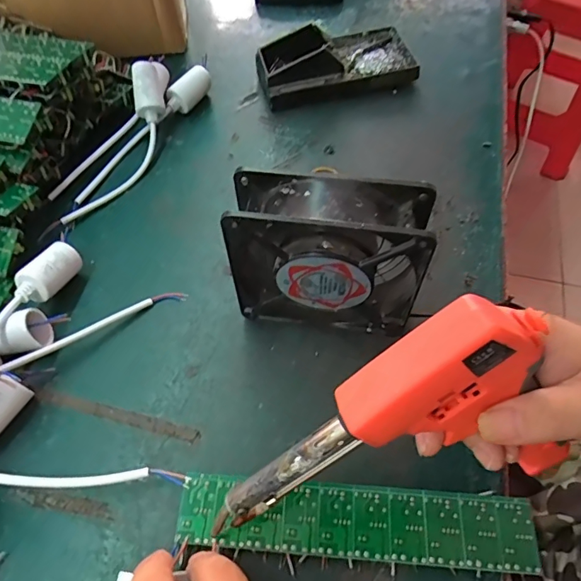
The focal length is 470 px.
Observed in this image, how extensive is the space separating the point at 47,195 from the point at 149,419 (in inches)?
9.22

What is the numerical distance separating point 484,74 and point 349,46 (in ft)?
0.487

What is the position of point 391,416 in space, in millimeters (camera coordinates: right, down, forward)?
(45, 56, 208)

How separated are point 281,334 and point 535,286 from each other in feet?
3.672

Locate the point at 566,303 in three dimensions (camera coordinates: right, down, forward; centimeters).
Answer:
(73.7, 3.5, 126.3)

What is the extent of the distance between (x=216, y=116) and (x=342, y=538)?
402 millimetres

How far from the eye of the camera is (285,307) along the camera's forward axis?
357 millimetres

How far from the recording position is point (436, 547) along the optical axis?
265 mm

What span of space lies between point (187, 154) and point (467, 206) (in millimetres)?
263

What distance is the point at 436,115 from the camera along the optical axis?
0.480 meters

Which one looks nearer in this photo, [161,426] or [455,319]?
[455,319]

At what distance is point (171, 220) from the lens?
410 millimetres

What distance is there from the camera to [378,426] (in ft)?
0.690

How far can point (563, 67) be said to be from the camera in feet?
3.994

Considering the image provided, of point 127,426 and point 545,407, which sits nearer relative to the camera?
point 545,407

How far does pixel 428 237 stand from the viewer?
250 millimetres

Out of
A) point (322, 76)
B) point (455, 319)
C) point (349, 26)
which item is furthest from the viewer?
point (349, 26)

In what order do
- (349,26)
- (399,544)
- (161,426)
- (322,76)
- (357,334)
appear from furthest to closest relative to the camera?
(349,26), (322,76), (357,334), (161,426), (399,544)

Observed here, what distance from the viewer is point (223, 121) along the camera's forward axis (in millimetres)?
479

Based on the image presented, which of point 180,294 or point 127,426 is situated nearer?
point 127,426

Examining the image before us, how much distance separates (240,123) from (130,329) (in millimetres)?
240

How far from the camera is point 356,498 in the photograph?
0.279 metres

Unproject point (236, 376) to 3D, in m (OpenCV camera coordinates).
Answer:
(-0.039, 0.062, 0.338)
